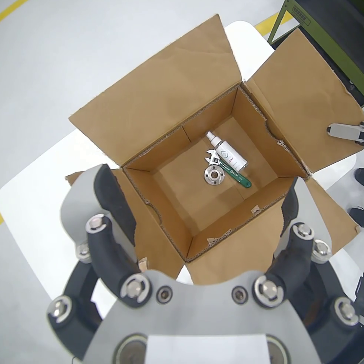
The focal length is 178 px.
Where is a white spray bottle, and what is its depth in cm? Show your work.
Position in the image: (227, 154)
Endpoints: (206, 133), (243, 169)
Apparent size = sqrt((243 - 206)^2 + (169 - 133)^2) = 52 px
Physical size ≈ 14.5 cm
Depth = focal length * physical size / apparent size = 178 * 14.5 / 52 = 49.6 cm
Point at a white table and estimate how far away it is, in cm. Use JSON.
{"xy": [29, 180], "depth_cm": 51.1}
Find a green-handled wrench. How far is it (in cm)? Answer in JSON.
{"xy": [232, 173], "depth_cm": 50.4}
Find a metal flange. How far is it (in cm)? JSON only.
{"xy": [214, 176], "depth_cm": 51.7}
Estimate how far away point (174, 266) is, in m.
0.32
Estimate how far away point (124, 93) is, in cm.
30.7
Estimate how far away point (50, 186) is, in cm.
51.1
